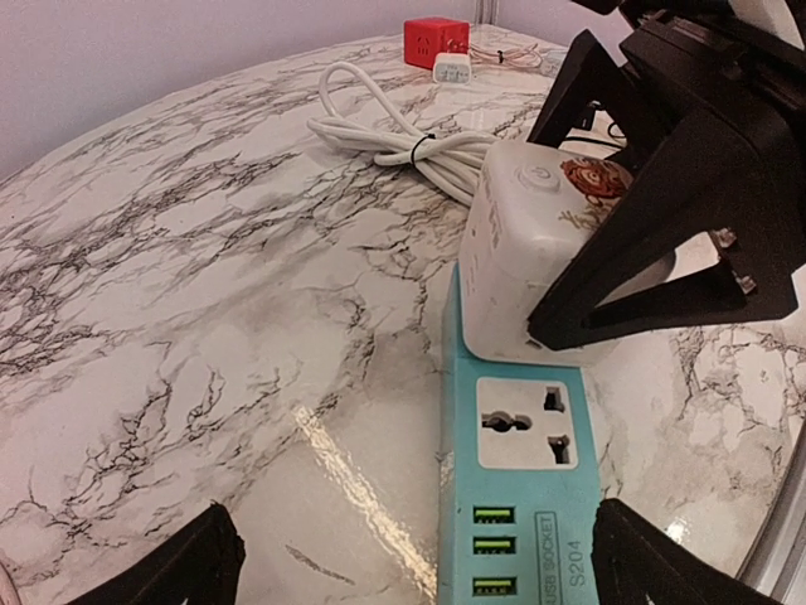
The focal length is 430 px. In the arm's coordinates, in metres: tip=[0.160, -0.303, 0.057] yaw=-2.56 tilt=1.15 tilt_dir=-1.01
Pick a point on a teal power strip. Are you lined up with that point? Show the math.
Teal power strip: at (516, 526)
Where the gripper would land if lowered straight down: (412, 561)
Error right in the picture ≈ 0.031 m
Error up in the picture ≈ 0.005 m
Picture right, in the arm's axes = (cos(yaw), sin(yaw)) = (cos(-2.56), sin(-2.56)) = (-0.836, -0.549)
Picture up, in the arm's axes = (-sin(yaw), cos(yaw)) = (0.549, -0.836)
Move = error right · picture right + error up · picture up = 0.031 · (-0.836, -0.549) + 0.005 · (0.549, -0.836) = (-0.023, -0.021) m
Target = tip + move = (0.160, -0.303) + (-0.023, -0.021) = (0.137, -0.324) m
Length of the move = √((-0.023)² + (-0.021)²) = 0.031 m
Lined up (within 0.02 m)? 0.031 ≥ 0.02, so no
